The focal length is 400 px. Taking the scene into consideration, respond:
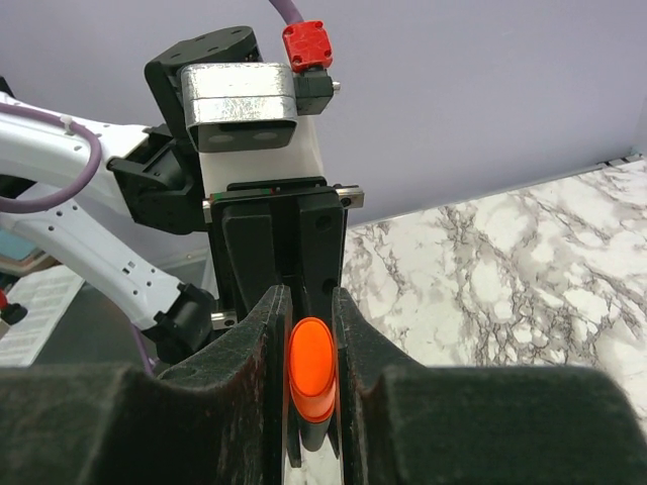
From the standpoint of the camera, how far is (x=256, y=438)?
68 mm

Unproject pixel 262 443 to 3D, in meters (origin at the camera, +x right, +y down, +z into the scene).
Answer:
(-0.012, 0.037, 0.074)

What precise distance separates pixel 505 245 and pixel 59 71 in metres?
0.73

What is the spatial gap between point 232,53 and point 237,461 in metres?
0.20

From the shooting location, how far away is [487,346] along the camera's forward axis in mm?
505

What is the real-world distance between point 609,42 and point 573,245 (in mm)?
330

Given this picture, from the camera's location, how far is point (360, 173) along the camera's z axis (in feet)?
2.40

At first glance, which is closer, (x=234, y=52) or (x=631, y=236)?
(x=234, y=52)

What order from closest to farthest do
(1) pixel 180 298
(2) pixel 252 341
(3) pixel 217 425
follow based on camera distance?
(3) pixel 217 425, (2) pixel 252 341, (1) pixel 180 298

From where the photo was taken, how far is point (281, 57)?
596 millimetres

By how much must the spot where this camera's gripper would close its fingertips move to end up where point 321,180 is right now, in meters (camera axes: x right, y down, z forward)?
(0.004, -0.052, 0.049)

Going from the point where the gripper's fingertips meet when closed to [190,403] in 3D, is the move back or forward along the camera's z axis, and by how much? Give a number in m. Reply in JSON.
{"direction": "back", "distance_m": 0.105}

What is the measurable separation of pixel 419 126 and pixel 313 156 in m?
0.54

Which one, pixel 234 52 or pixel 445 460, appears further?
pixel 234 52

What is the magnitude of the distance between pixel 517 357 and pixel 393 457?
524mm

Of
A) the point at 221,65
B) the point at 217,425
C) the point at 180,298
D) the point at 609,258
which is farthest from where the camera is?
the point at 609,258

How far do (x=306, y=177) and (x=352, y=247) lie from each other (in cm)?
51.4

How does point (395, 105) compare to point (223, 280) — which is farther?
point (395, 105)

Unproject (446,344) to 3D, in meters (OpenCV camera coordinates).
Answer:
(0.158, 0.130, 0.522)

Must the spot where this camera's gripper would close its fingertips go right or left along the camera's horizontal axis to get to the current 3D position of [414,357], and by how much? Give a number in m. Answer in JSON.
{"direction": "right", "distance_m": 0.122}

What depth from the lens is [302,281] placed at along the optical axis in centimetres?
19.5

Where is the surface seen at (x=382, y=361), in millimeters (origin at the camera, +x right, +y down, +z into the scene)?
(11, 23, 79)

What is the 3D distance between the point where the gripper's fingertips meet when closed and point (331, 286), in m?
0.05

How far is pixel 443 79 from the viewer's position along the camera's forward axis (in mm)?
635

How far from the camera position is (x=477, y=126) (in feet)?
2.27

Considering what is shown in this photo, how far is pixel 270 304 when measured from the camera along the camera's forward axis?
120 mm

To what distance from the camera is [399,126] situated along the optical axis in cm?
68.0
